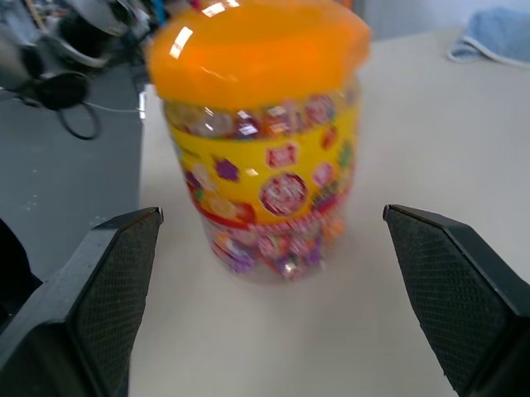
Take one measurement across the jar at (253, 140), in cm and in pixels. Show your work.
Physical span ≈ 12.0 cm
Endpoints: (172, 140), (356, 140)
Span in the image = 356 - 172 = 184 px
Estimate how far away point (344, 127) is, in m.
0.197
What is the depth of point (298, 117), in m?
0.175
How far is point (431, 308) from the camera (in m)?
0.075
